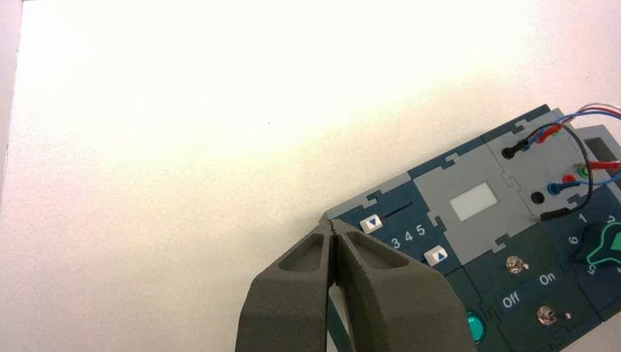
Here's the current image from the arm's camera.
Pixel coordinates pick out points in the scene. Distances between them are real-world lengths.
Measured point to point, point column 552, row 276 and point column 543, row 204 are 74 mm apart.
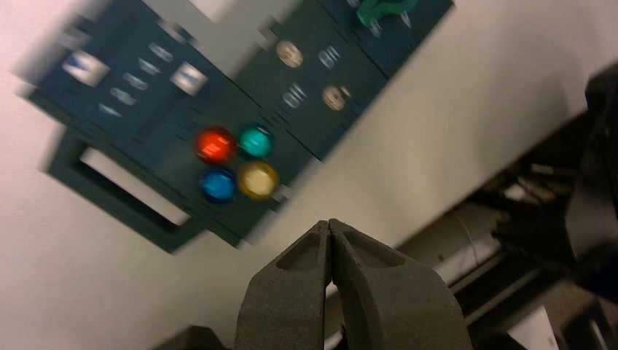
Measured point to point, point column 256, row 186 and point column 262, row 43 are 120 mm apart.
